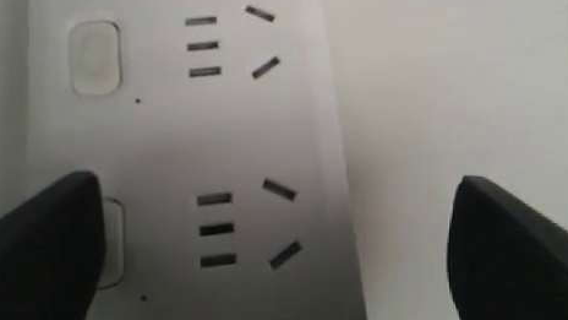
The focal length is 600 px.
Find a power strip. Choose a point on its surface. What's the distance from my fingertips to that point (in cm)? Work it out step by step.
Where the fingertips would meet: at (277, 248), depth ≈ 12.0 cm
Power strip: at (179, 65), depth ≈ 14.1 cm
Forward = object depth − fingertip depth = 14.1 − 12.0 = 2.1 cm
Right of the fingertips ≈ -2.3 cm
Down from the fingertips ≈ -3.7 cm
Total distance = √(forward² + right² + down²) = √(2.1² + (-2.3)² + (-3.7)²) = 4.8 cm
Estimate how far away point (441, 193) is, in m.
0.110
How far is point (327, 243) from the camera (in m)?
0.128
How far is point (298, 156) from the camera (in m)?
0.134
